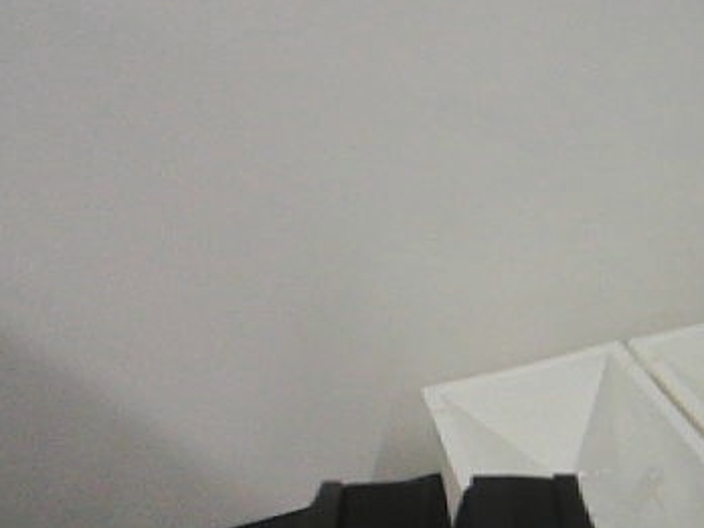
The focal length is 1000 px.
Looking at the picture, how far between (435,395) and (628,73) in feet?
0.91

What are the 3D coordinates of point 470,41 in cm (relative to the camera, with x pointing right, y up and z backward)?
(8.4, 15.7, -70.4)

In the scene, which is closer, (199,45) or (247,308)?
(199,45)

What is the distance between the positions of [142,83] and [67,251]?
0.436ft

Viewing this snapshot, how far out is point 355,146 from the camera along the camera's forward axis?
72.3cm

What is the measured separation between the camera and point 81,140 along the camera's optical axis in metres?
0.70

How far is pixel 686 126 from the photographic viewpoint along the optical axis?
74.3cm

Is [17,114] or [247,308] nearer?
[17,114]

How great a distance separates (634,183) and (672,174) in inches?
1.22

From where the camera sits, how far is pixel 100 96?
69.4 centimetres

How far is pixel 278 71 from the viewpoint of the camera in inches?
27.53

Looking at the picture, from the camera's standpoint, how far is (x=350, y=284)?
0.76 meters

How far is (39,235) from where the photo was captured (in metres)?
0.72

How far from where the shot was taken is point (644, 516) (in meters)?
0.66

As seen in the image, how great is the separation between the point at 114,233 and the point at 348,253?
16.7cm

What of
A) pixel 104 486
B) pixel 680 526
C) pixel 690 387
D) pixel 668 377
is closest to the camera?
pixel 680 526

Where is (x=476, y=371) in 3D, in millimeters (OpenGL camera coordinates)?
(101, -88, -800)

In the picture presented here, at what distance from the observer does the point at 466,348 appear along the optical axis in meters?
0.79

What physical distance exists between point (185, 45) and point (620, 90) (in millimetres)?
311

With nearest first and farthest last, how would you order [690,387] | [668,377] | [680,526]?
[680,526] < [668,377] < [690,387]

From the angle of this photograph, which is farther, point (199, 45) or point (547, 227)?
point (547, 227)

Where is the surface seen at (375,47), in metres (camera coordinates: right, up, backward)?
(0.017, 0.150, -0.699)

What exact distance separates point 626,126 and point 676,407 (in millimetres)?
218
